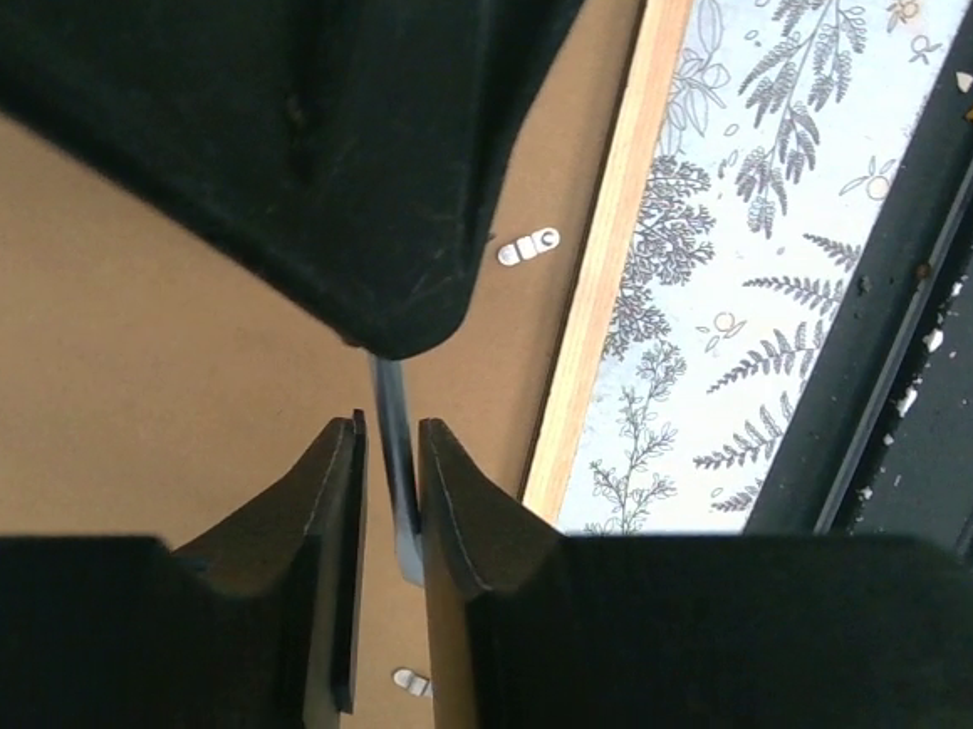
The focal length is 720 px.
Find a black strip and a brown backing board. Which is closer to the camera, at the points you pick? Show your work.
Black strip: pixel (928, 205), depth ≈ 26.5 cm
Brown backing board: pixel (64, 381), depth ≈ 30.1 cm
Comparison: 26.5 < 30.1
Closer to the camera: black strip
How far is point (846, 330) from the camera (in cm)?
27.3
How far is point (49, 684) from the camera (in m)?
0.029
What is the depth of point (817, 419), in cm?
27.8
